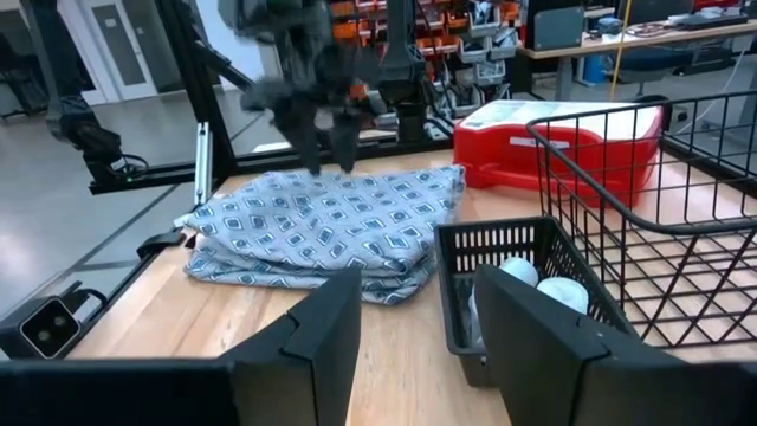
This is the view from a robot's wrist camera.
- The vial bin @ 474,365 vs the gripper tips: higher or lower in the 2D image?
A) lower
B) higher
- A
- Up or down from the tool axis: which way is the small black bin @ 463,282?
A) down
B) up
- A
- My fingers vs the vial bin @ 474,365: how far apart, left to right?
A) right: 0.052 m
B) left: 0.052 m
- A
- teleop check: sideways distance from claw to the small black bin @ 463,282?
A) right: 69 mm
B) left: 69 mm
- A
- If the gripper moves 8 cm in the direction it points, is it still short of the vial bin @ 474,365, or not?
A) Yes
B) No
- A
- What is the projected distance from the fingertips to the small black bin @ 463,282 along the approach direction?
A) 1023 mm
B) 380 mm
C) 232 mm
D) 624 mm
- C
